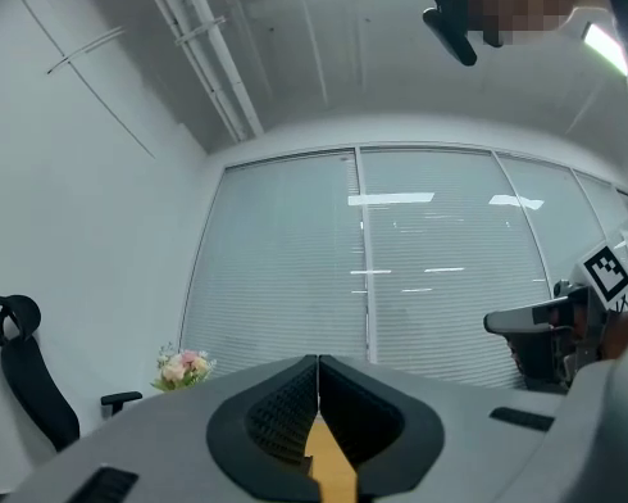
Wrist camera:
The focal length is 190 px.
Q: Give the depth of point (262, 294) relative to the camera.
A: 1038 mm
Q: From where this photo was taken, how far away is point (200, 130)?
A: 1661 mm
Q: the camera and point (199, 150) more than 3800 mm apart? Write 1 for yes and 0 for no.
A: 0
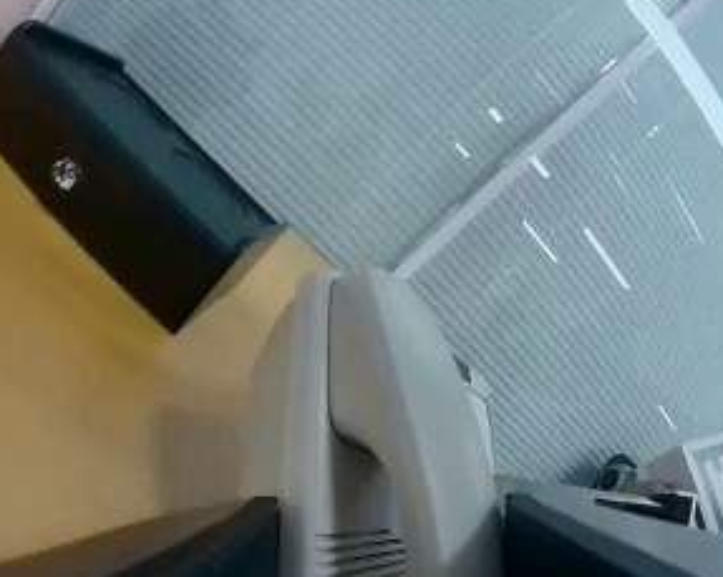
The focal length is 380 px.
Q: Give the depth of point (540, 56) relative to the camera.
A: 724 mm
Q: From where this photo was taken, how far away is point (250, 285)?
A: 398 mm
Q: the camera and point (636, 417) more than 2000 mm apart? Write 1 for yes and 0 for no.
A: 0
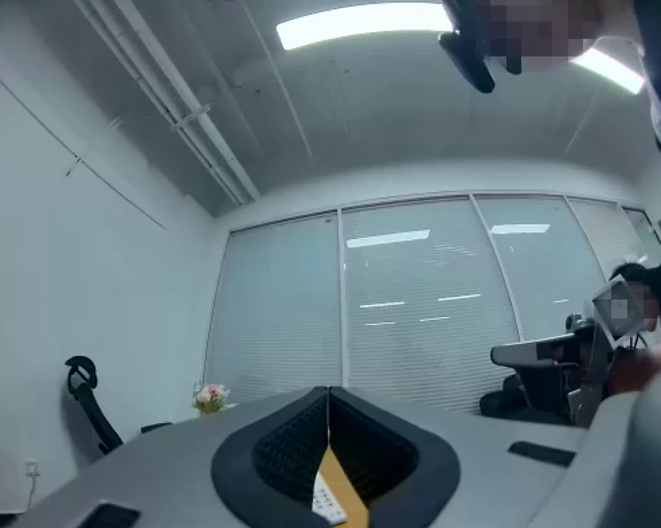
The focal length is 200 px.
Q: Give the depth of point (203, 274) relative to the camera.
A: 1786 mm
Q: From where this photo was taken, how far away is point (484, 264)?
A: 1225 mm
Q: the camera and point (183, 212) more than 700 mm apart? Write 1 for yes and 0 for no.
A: 1
